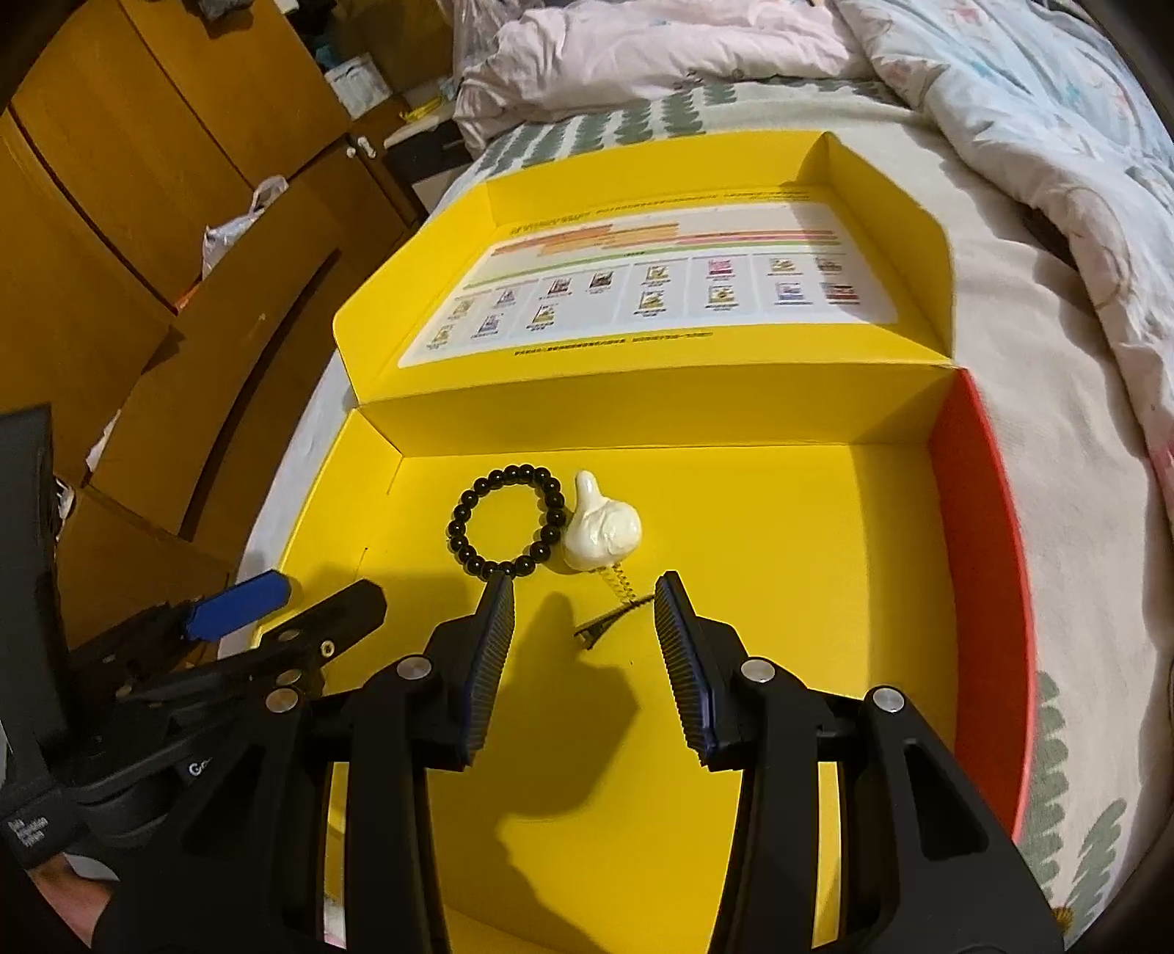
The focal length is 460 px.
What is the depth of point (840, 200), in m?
0.259
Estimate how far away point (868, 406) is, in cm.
17.2
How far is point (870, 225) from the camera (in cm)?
21.2
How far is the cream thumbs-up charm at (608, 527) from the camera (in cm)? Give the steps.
Actual size ≈ 3.0 cm
Opposite edges: (571, 518), (641, 536)
Size in pixels = √((641 - 571)² + (536 - 518)²) = 72 px
Depth = focal length · actual size / size in pixels = 460 · 3.0 / 72 = 19.2 cm
